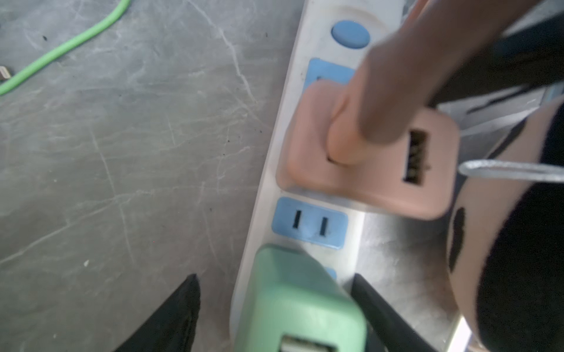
If a tool sweeps the doll rightward in the camera image, does the doll get closer to the two-slot socket?
=> No
For an arm entering from the left edge of the camera's view, which of the doll or the two-slot socket is first in line?
=> The two-slot socket
